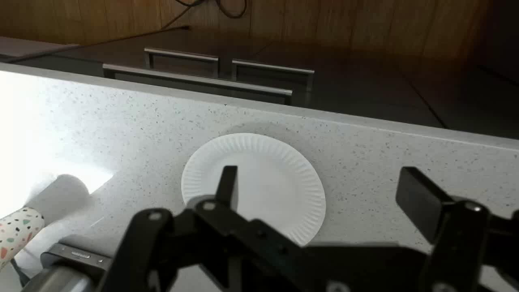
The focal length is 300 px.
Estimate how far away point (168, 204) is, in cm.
51.9
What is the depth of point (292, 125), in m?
0.400
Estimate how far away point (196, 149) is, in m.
0.454
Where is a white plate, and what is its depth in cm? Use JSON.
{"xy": [280, 185], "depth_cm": 44.6}
